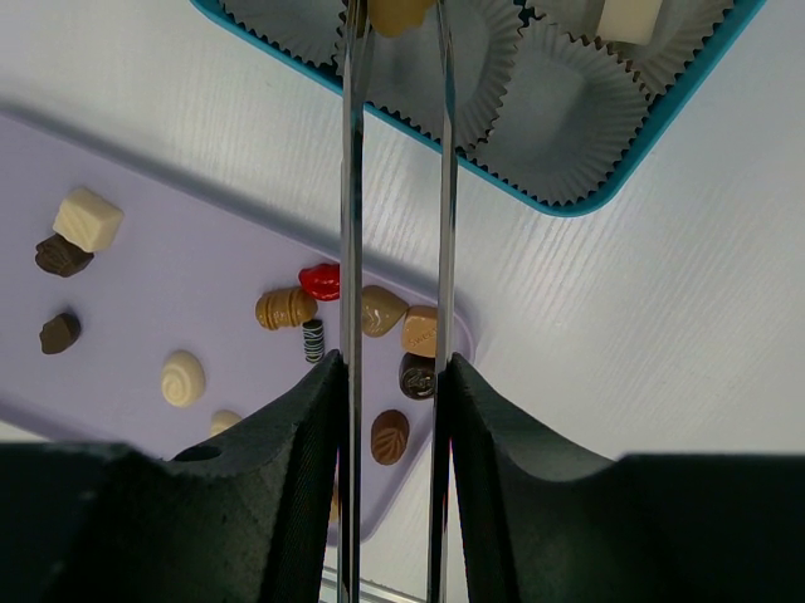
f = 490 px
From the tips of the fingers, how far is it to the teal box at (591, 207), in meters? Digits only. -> 0.099
